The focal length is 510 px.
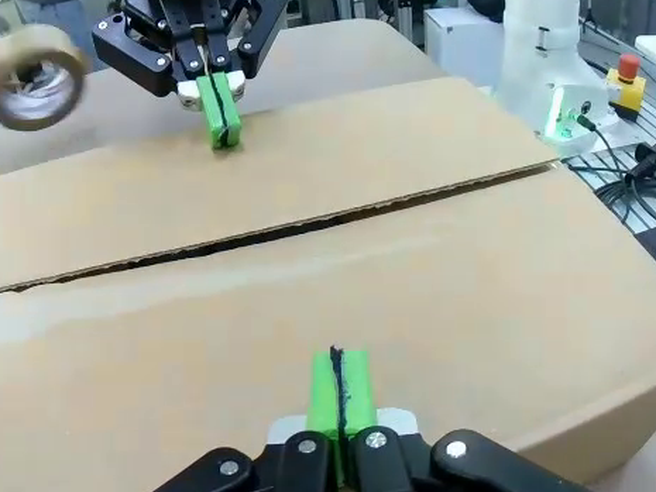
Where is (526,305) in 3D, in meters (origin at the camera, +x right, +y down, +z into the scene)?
(0.072, 0.022, 0.176)

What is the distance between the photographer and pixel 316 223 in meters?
0.21

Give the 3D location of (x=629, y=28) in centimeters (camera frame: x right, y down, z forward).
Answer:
(207.9, -144.7, 283.9)

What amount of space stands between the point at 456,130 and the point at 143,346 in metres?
0.18

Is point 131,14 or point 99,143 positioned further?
point 99,143

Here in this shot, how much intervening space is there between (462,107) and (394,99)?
0.128 feet

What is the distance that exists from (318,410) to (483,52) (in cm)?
194.5

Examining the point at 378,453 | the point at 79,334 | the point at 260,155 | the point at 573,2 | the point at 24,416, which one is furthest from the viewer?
the point at 573,2

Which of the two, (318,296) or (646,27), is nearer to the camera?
(318,296)

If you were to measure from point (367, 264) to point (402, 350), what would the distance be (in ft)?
0.13

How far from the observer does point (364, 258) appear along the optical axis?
19.5cm

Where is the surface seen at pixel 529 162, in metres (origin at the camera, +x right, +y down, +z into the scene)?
(0.097, -0.039, 0.229)

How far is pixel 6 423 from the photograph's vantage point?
14.7 cm

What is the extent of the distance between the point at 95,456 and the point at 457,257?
5.78 inches

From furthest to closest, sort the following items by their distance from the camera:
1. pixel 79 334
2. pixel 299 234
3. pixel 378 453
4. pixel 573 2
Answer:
1. pixel 573 2
2. pixel 299 234
3. pixel 79 334
4. pixel 378 453

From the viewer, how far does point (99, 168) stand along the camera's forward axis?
25.7cm

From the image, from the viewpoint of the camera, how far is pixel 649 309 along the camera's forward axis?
170mm

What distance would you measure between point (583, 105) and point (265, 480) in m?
0.75

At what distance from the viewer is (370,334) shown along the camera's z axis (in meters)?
0.17

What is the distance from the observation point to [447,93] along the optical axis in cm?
28.6

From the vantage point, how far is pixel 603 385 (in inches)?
5.95

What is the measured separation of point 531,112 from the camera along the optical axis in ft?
2.23

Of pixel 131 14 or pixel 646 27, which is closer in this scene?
pixel 131 14
